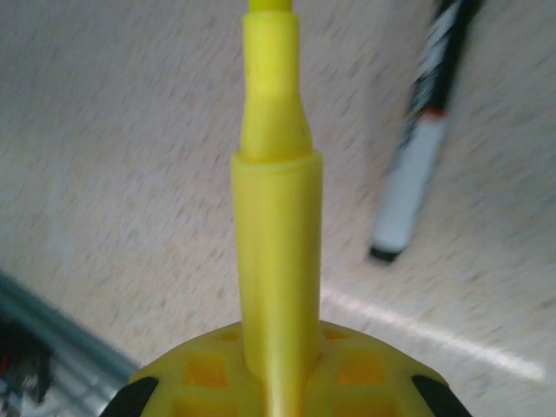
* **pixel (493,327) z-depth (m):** 0.141
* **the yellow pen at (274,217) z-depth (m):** 0.053
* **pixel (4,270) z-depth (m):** 0.393
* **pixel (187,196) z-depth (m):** 0.226
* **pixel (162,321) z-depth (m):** 0.253
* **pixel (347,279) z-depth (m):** 0.173
